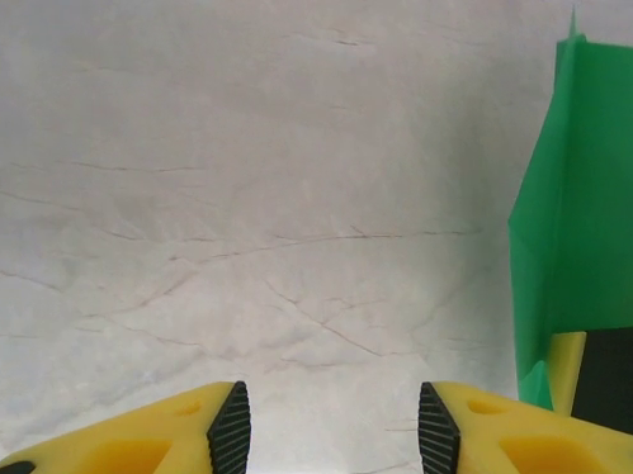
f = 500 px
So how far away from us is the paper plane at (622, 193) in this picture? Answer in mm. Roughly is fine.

184 millimeters.

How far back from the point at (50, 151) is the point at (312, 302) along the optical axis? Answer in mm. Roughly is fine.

36 millimeters.

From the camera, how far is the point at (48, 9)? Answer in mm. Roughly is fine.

163 millimeters.

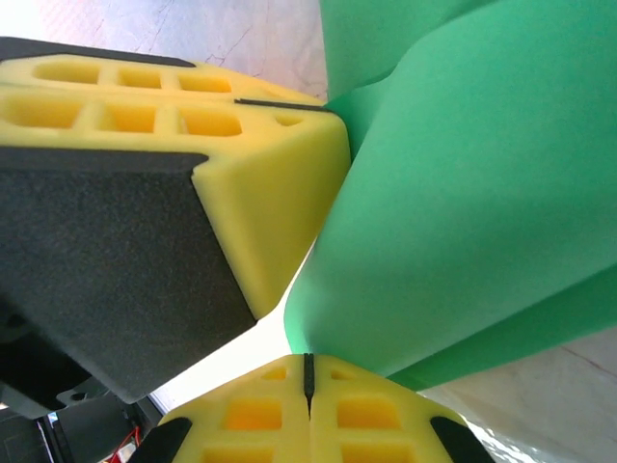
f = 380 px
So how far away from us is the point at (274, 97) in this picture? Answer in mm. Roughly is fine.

76 millimeters.

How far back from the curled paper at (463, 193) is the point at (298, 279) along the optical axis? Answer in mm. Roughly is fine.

33 millimeters.

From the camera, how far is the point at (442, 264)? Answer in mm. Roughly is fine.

59 millimeters.

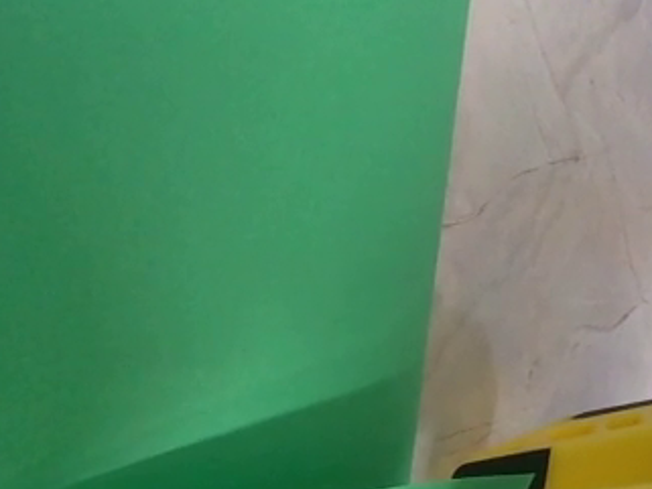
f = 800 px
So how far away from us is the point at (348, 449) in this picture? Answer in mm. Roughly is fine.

153 millimeters.

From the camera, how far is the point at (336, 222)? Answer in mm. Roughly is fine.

142 millimeters.

